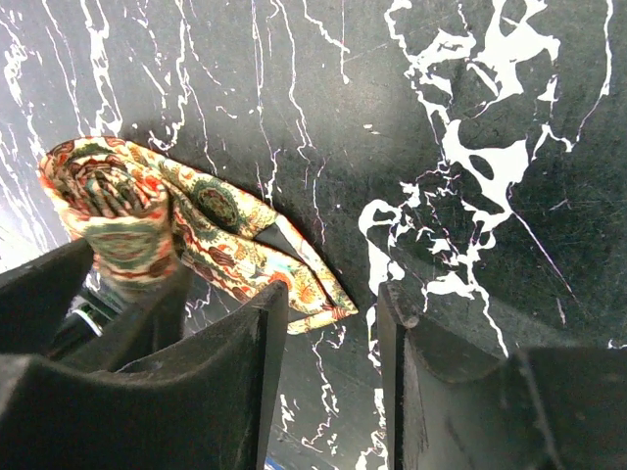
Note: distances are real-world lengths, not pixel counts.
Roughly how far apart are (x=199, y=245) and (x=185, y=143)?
0.054 m

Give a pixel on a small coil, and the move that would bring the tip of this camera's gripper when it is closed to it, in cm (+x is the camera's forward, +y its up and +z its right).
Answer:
(117,211), offset (10.1, 3.3, -11.6)

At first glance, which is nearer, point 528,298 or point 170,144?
point 528,298

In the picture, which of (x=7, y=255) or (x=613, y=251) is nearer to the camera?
(x=613, y=251)

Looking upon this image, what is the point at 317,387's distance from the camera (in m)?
0.256

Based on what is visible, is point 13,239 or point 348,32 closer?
point 348,32

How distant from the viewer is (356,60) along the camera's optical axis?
14.2 centimetres

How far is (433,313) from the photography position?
0.170 meters

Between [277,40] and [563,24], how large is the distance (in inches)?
3.87

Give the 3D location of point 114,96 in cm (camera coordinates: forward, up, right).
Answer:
(25.3, 7.9, -11.3)

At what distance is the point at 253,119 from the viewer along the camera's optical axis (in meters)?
0.188

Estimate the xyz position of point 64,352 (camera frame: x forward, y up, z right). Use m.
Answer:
(0.434, -0.115, -0.242)

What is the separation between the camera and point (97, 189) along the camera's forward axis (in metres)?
0.252

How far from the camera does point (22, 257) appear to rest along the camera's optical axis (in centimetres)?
58.4

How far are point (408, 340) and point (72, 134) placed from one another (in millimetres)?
307

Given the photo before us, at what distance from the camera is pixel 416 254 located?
0.532 feet

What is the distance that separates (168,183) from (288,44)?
117mm

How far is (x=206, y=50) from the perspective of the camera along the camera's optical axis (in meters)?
0.188
